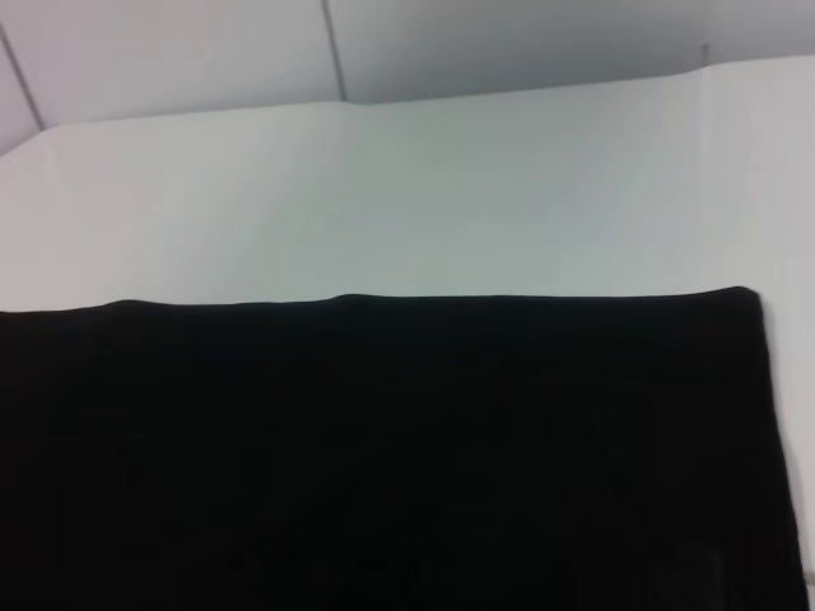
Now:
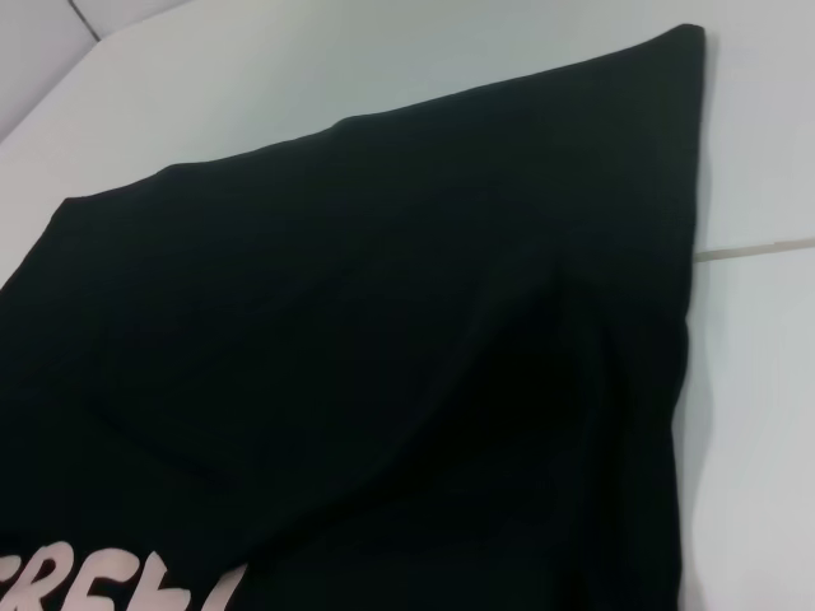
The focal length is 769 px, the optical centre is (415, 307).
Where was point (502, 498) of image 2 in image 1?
out of view
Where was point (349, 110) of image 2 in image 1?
[350, 283]
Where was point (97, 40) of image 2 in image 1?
[41, 128]
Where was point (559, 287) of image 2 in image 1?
[643, 584]
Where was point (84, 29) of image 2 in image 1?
[28, 114]
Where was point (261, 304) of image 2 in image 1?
[236, 514]
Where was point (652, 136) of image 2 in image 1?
[724, 407]
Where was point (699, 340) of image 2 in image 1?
out of view
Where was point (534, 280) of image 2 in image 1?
[607, 566]
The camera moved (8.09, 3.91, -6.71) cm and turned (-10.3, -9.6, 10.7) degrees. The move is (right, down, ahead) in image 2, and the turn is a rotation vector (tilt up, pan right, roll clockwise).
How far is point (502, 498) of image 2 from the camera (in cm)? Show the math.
Match in image 1: out of view, so can't triangulate
Estimated depth ≈ 28.7 cm
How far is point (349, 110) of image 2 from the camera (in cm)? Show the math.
Match in image 1: (350, 283)
Lens distortion: small
With the camera's turn undone = (350, 283) rotated by (10.3, 9.6, -10.7) degrees = (462, 144)
Shift in x = 462 - 349 = 113 px
Pixels from centre = 462 - 415 = 47 px
Depth = (focal length · move right - pixels from centre · move ahead) / shift = (769 · 8.09 - 47 · (-6.71)) / 113 = (6221.21 - (-315.37)) / 113 = 6536.58 / 113 = 57.8 cm
